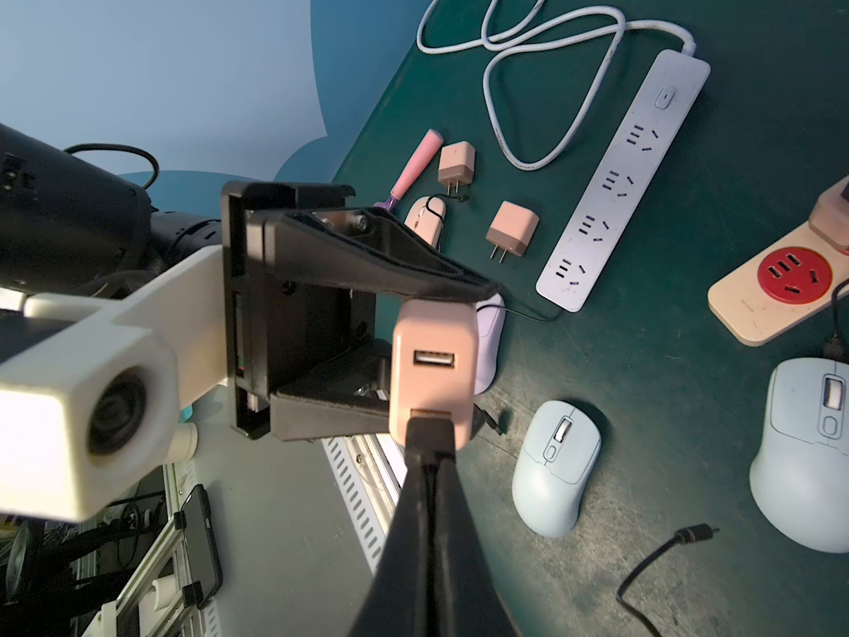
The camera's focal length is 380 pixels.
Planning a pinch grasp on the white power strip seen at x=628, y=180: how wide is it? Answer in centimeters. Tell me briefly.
4.5 cm or so.

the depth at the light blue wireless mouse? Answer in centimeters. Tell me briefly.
Approximately 22.9 cm.

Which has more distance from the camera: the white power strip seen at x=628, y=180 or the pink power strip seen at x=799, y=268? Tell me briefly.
The white power strip is more distant.

